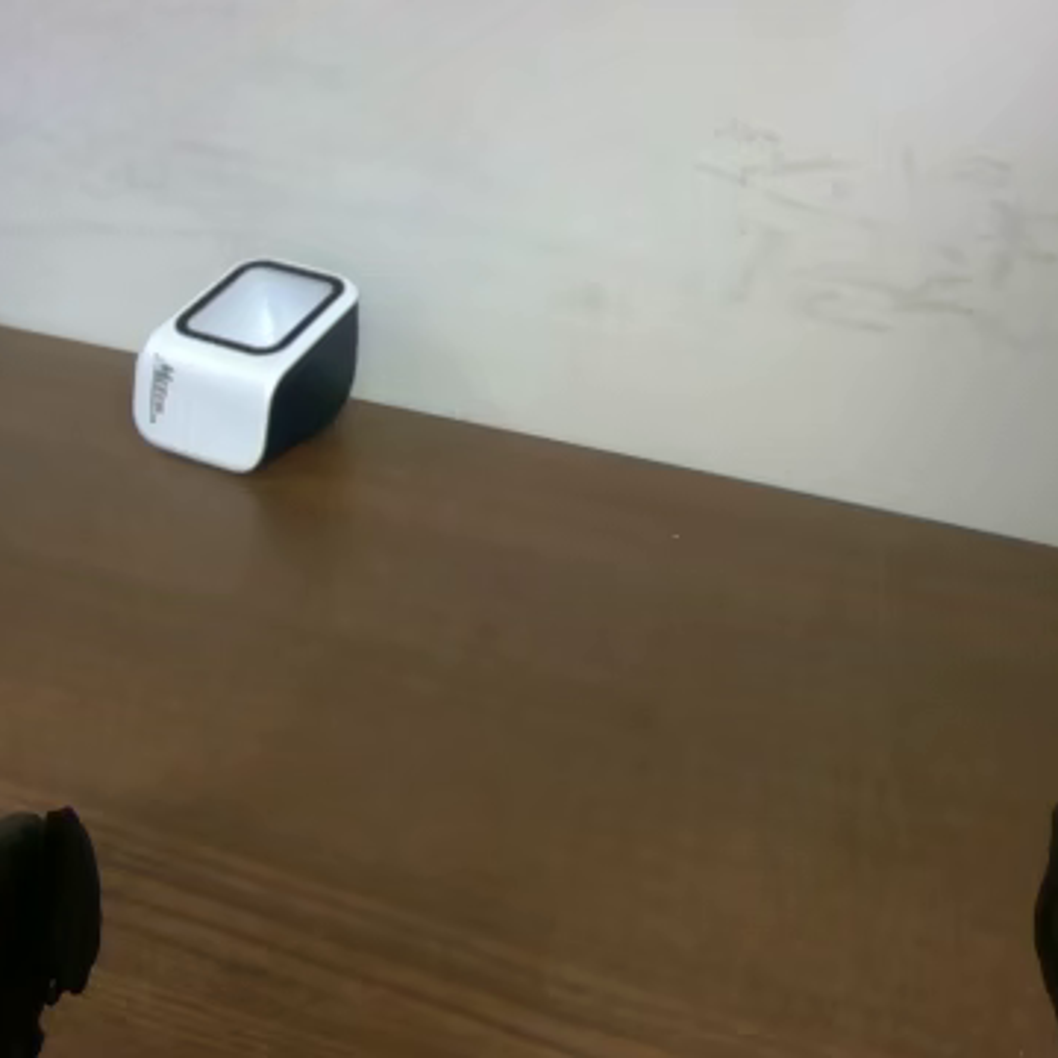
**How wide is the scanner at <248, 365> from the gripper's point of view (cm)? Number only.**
12.4

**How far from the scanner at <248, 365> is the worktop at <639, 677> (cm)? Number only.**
27.4

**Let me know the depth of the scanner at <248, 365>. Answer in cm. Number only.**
52.2

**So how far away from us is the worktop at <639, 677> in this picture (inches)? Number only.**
16.7

